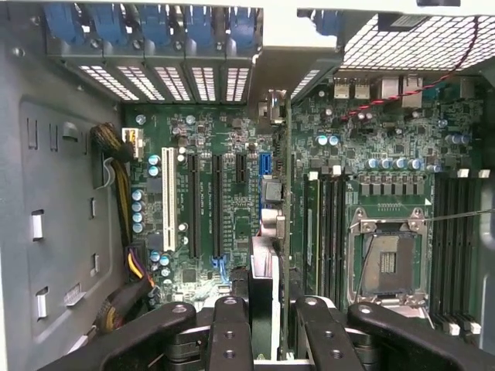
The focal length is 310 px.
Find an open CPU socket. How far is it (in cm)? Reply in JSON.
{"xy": [387, 259], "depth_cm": 28.2}
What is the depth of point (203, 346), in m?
0.10
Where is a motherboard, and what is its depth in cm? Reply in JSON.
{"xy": [233, 139], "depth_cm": 26.6}
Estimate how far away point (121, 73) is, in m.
0.18
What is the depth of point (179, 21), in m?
0.15
